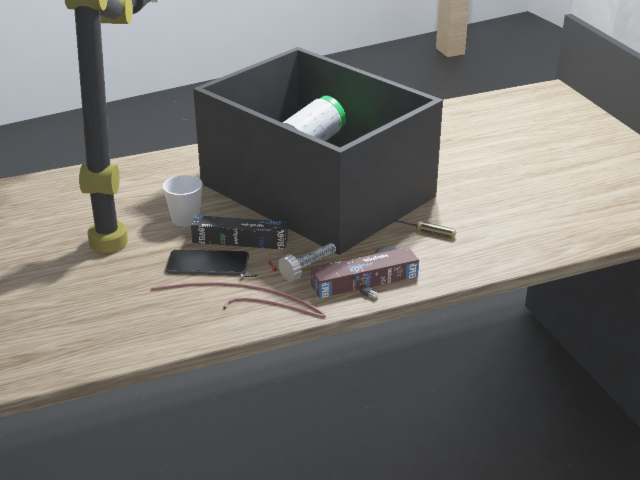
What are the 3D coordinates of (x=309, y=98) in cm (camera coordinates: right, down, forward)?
(-2.3, -31.4, 220.6)

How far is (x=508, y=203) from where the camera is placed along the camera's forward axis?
80.69 inches

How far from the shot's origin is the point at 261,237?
6.227ft

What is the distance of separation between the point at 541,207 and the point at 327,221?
468 mm

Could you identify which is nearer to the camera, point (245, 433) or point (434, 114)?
point (434, 114)

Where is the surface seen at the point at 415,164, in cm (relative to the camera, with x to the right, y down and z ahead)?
(18.9, -14.9, 196.8)

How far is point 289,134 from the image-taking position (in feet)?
6.067

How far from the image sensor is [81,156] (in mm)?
3779

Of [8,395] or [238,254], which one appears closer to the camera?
[8,395]

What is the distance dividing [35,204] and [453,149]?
919 mm

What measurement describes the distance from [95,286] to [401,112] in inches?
27.74

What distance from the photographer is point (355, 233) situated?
1904 mm

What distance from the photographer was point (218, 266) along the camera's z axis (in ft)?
6.055

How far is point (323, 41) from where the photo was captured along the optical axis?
14.974 feet

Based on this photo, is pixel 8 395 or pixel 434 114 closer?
pixel 8 395

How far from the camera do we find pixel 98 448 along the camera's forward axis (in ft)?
8.165

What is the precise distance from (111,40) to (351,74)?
87.64 inches
